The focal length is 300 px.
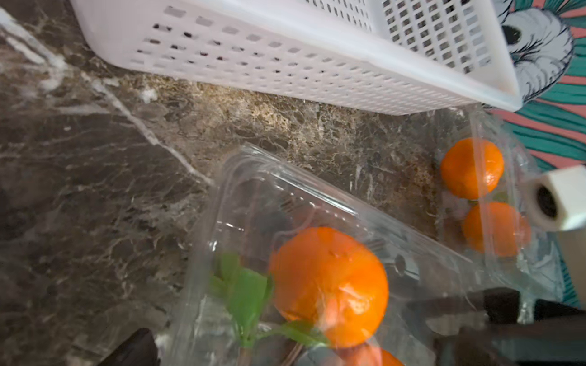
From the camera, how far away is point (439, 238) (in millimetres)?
317

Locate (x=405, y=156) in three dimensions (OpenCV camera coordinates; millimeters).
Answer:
(119, -27, 316)

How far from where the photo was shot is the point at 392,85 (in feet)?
0.635

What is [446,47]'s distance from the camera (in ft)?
0.962

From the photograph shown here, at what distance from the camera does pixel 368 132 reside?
0.286m

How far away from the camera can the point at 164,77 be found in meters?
0.175

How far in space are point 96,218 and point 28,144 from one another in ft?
0.129

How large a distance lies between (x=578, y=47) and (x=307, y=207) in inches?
21.98

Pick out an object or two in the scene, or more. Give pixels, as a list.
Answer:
- clear container (252,198)

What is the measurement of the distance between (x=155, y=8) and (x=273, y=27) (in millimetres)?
42

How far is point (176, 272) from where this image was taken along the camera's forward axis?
0.156m

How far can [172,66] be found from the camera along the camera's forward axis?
15.3 centimetres

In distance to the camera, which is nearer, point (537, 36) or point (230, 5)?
point (230, 5)

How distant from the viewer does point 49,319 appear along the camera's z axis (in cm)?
12.4

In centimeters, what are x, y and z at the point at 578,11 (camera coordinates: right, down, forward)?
(45.7, -25.7, 46.0)

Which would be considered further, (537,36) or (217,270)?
(537,36)

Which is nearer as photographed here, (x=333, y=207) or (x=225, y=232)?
(x=225, y=232)

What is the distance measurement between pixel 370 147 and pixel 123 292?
0.718ft
